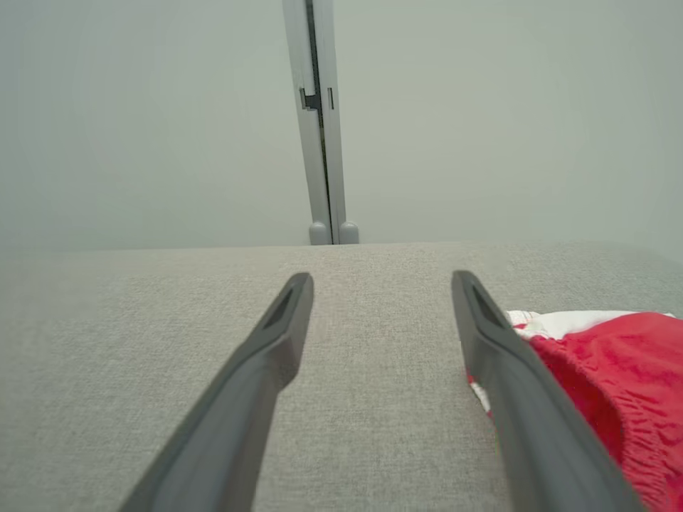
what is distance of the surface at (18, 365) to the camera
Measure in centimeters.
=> 26.6 cm
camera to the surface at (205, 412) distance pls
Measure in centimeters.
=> 6.5 cm
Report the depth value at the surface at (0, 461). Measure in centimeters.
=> 20.0 cm
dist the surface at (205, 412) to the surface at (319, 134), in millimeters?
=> 665 mm
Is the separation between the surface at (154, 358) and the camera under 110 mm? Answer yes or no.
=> no
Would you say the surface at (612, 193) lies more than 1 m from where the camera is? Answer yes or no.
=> no
